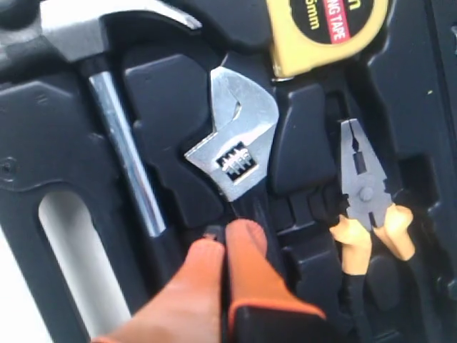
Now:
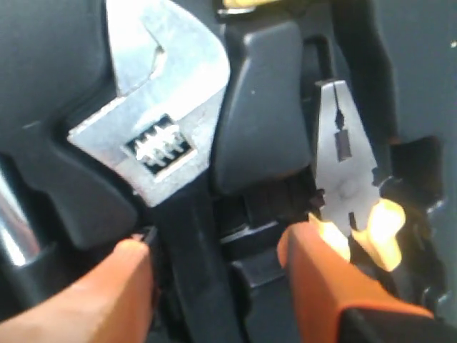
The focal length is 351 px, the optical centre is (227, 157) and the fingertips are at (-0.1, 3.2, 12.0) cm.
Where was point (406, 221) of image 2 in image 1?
[414, 220]
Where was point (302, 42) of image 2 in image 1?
[324, 95]
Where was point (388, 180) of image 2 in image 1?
[400, 191]
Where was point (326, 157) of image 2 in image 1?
[348, 171]
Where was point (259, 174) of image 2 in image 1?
[300, 181]
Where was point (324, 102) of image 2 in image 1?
[343, 133]
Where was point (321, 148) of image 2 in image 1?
[344, 165]
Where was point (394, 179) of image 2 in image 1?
[405, 191]
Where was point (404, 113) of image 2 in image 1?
[398, 135]
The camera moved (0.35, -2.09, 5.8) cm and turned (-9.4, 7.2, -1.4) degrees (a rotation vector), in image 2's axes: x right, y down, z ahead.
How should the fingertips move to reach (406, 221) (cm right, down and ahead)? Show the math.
Match in image 1: (414, 220)
Lens distortion: small
Without the rotation = (414, 220) rotated by (9.4, -7.2, 1.4) degrees = (357, 164)
Parallax in y = 164 - 221 = -57 px
Pixels from centre = 164 - 157 = 7 px
Depth = (focal length · move down - pixels from centre · move ahead) / parallax = (351 · (-2.09) - 7 · 5.8) / (-57) = (-733.59 - 40.6) / (-57) = -774.19 / (-57) = 13.6 cm
Right of the camera = (x - centre x) · depth / focal length = (406 - 227) · 13.6 / 351 = 6.9 cm
Down from the camera = (y - centre y) · depth / focal length = (221 - 157) · 13.6 / 351 = 2.5 cm
From the fingertips = (right, down, depth) - fingertips = (6.9, 2.5, 13.6) - (-0.1, 3.2, 12.0) = (7.0, -0.7, 1.6) cm
Would closing now pinch that exact spot? no
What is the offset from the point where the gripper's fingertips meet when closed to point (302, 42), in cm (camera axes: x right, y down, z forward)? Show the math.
Match in image 1: (324, 95)
Lens distortion: small
Without the rotation = (324, 95) rotated by (9.4, -7.2, 1.4) degrees = (283, 38)
Parallax in x = 283 - 302 = -19 px
Pixels from centre = 283 - 227 = 56 px
Depth = (focal length · move right - pixels from centre · move ahead) / parallax = (351 · 0.35 - 56 · 5.8) / (-19) = (122.85 - 324.8) / (-19) = -201.95 / (-19) = 10.6 cm
Right of the camera = (x - centre x) · depth / focal length = (302 - 227) · 10.6 / 351 = 2.3 cm
Down from the camera = (y - centre y) · depth / focal length = (42 - 157) · 10.6 / 351 = -3.5 cm
From the fingertips = (right, down, depth) - fingertips = (2.3, -3.5, 10.6) - (-0.1, 3.2, 12.0) = (2.4, -6.7, -1.4) cm
Would closing now pinch that exact spot? no
